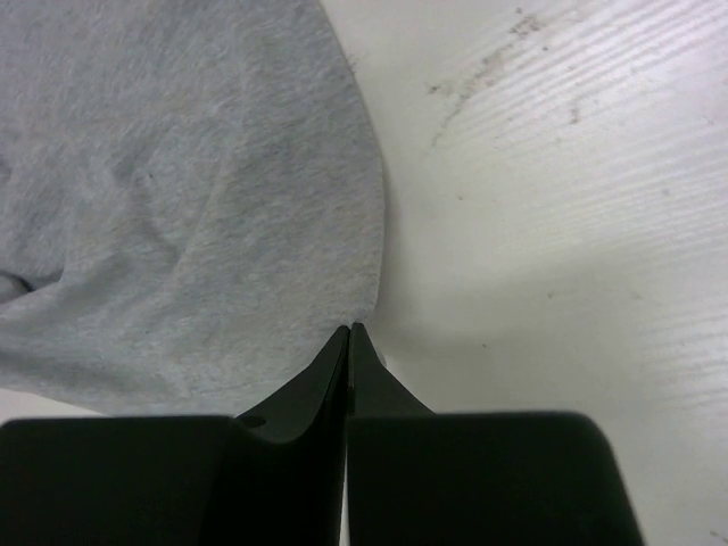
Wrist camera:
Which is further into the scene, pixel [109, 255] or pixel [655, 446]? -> Pixel [109, 255].
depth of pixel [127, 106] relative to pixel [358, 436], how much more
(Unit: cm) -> 19.3 centimetres.
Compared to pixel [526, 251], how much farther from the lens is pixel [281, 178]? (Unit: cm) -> 3.6 centimetres.
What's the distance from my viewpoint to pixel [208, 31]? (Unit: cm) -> 20.0 centimetres.
